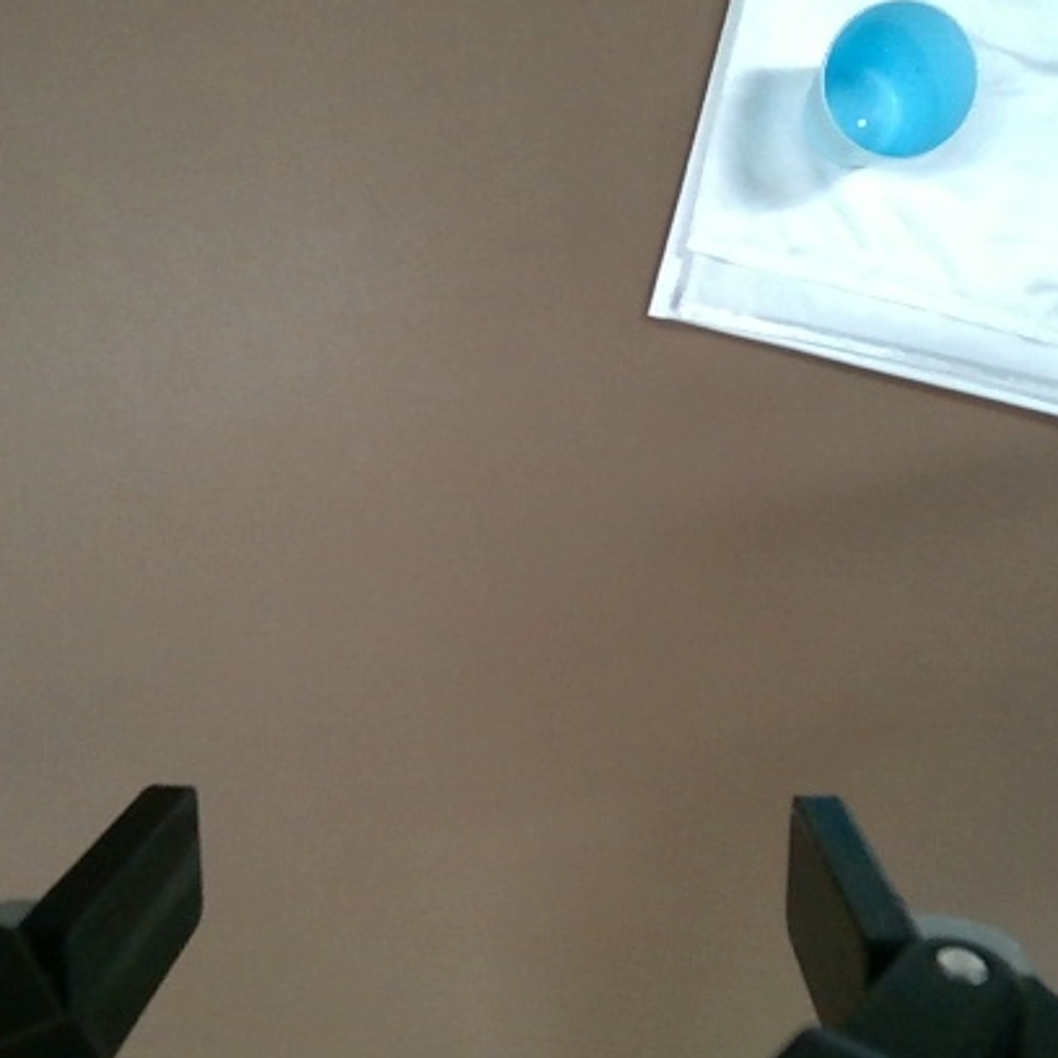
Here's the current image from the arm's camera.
Please tell me the depth of the blue cup at pixel x=901, y=68 as seen from the camera. [mm] Roughly is fine.
It's about 511 mm away.
The blue cup at pixel x=901, y=68 width (mm)? Roughly is fine.
Looks like 73 mm.
